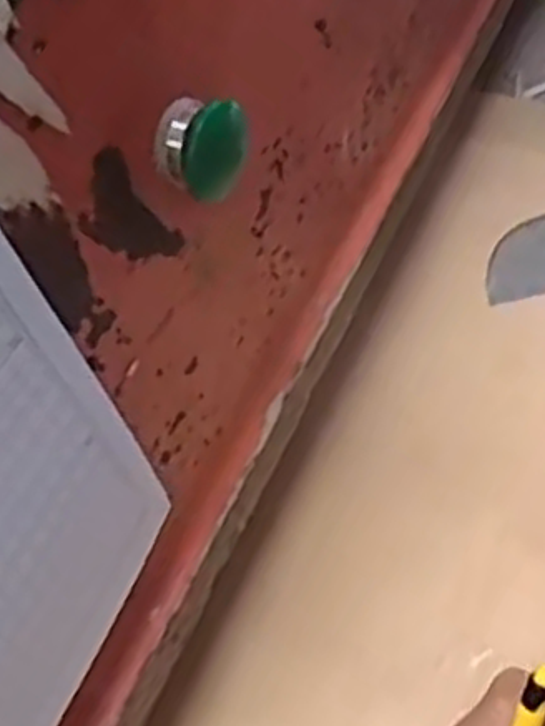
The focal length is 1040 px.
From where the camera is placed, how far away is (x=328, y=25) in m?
0.474

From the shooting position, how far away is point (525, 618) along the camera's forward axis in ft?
1.733

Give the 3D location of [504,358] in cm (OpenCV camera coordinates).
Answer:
(13.4, -0.3, 60.0)

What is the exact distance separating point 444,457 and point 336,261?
12.9cm

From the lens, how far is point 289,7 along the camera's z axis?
43.7 cm

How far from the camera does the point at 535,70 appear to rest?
74.6 cm

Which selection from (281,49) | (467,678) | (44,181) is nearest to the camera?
(44,181)

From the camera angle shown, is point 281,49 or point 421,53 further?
point 421,53

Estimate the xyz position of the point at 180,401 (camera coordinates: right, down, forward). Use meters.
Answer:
(-0.037, 0.015, 0.445)

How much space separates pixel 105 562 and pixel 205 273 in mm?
115

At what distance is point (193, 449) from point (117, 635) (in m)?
0.078

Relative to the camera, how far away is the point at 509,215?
67.4 centimetres

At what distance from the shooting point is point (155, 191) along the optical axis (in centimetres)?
38.9

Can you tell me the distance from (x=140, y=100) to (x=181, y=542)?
195 millimetres

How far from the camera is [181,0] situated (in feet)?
1.210

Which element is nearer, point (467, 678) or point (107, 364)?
point (107, 364)

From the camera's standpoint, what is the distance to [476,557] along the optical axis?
21.73 inches

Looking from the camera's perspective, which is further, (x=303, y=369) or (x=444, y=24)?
(x=444, y=24)

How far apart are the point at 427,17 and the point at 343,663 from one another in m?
0.350

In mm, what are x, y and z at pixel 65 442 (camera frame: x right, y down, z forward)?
(-67, 25, 360)

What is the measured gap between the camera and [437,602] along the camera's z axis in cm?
54.6

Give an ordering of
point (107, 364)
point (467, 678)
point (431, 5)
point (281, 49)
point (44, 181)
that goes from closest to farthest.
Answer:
point (44, 181) → point (107, 364) → point (281, 49) → point (467, 678) → point (431, 5)

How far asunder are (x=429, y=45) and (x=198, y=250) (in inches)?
9.68
